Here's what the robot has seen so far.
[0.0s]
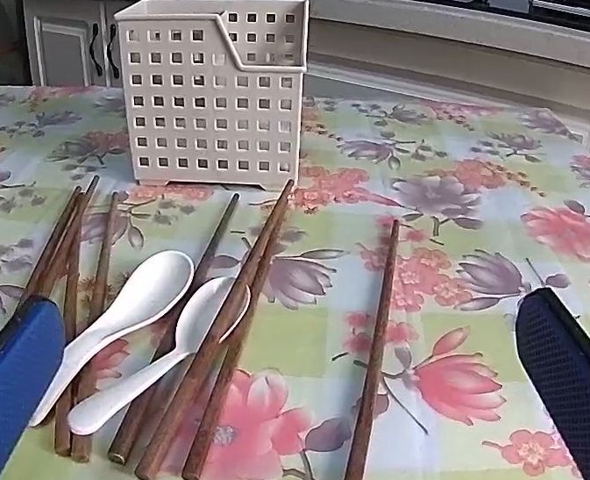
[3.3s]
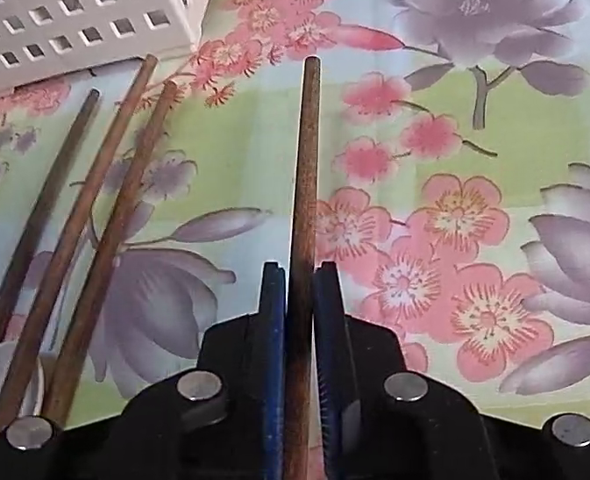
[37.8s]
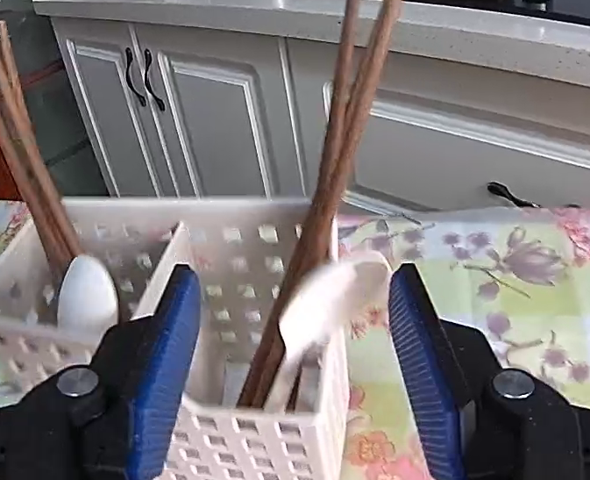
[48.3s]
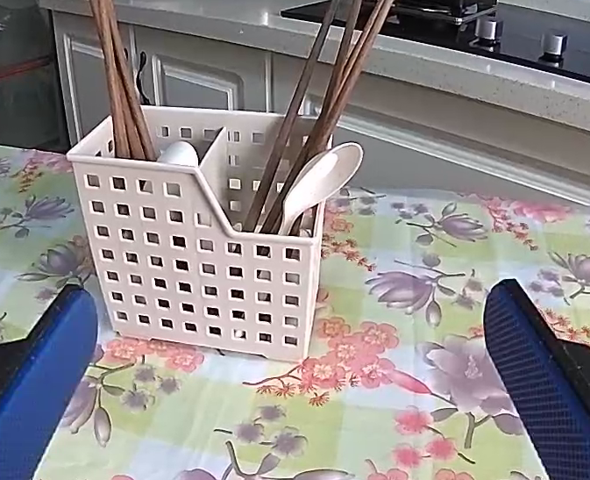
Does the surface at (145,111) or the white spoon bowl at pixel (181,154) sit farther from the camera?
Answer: Of the surface at (145,111) and the white spoon bowl at pixel (181,154), the one sitting further away is the surface at (145,111).
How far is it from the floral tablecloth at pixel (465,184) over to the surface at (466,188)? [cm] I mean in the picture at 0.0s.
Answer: The surface at (466,188) lies at a distance from the floral tablecloth at pixel (465,184) of about 0.8cm.
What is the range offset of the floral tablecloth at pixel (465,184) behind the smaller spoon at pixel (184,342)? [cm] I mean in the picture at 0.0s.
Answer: How much farther the floral tablecloth at pixel (465,184) is than the smaller spoon at pixel (184,342) from the camera: 18.3cm.
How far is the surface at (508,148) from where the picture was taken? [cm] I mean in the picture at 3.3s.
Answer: Relative to the camera, the surface at (508,148) sits at a depth of 15.9cm.
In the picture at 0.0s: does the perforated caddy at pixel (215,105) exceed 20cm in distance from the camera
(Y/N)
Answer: Y.
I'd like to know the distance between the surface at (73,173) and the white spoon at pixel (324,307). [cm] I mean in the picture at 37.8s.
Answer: The distance from the surface at (73,173) to the white spoon at pixel (324,307) is 156.4cm.
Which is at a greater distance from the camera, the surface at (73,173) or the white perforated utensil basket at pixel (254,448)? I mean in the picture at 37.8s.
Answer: Ranking the surface at (73,173) and the white perforated utensil basket at pixel (254,448) by depth, the farther comes out as the surface at (73,173).
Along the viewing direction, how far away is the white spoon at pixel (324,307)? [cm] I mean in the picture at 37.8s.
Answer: From the lens, the white spoon at pixel (324,307) is about 20.4cm away.
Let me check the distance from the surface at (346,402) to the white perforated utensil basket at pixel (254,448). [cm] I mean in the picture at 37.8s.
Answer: The segment joining the surface at (346,402) and the white perforated utensil basket at pixel (254,448) has a length of 9.1cm.
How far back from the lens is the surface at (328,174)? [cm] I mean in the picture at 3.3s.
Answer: The camera sees the surface at (328,174) at a depth of 17.3cm.
